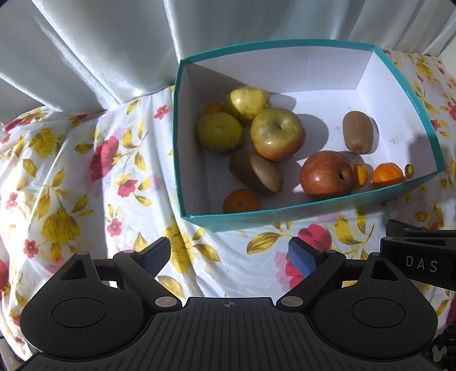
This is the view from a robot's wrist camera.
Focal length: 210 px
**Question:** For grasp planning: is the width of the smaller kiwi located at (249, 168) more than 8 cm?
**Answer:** nope

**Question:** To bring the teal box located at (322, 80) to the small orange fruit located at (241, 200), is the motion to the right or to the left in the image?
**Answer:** left

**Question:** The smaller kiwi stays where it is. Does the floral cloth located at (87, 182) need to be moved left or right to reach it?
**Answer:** right

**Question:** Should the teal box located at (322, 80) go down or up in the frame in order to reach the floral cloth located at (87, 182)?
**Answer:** down

